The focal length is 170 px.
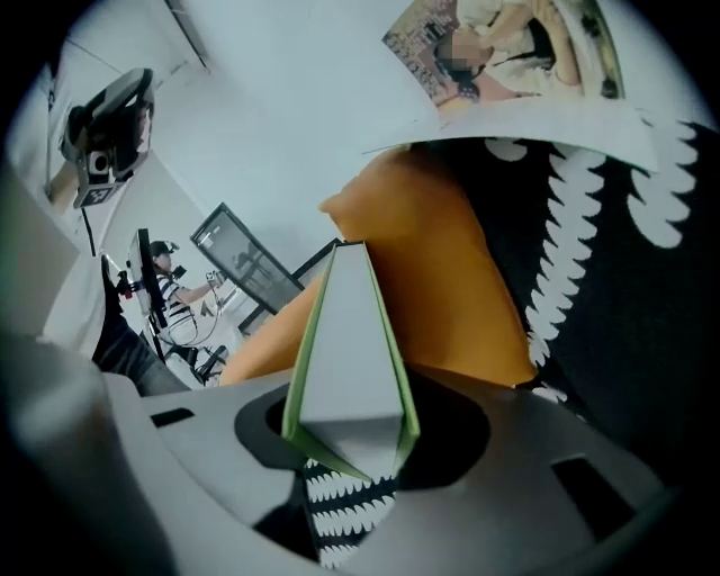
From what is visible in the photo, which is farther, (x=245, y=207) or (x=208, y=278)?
(x=245, y=207)

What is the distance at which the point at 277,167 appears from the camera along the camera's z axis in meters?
1.43

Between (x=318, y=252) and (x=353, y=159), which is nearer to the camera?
(x=353, y=159)

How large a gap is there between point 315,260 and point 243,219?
0.96 metres

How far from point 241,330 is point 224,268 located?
5.133 feet

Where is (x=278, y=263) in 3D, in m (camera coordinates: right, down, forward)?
(-0.743, -0.187, 1.426)

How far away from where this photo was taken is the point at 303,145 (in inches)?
54.37

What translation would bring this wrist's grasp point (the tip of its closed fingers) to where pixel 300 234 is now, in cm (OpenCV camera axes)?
(-68.8, -62.9, 174.2)

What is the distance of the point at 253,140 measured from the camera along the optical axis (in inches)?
48.70

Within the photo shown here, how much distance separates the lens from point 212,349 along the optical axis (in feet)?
7.45

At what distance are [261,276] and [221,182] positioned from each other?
115.8 cm

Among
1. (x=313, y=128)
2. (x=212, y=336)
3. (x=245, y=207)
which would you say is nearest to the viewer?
(x=313, y=128)

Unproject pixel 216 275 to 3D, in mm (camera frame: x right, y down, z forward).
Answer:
(-1245, -82, 1200)

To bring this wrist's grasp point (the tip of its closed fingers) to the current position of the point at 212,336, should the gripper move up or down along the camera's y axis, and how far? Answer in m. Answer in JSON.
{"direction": "down", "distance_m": 0.826}

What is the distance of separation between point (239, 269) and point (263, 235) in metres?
0.63

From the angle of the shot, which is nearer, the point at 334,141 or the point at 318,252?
the point at 334,141

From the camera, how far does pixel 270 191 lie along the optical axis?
5.050 feet

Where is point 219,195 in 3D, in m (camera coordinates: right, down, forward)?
(-1.512, -0.957, 1.379)

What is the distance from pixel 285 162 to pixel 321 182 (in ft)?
1.42

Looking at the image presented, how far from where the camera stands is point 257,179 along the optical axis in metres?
1.44

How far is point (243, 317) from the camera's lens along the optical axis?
2.25m

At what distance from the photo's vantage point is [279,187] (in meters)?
1.54

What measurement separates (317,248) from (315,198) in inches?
22.46

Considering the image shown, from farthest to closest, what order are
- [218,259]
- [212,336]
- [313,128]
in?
[212,336] → [313,128] → [218,259]

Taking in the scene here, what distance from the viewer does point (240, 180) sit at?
1391mm

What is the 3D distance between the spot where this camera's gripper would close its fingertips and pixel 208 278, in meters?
1.68
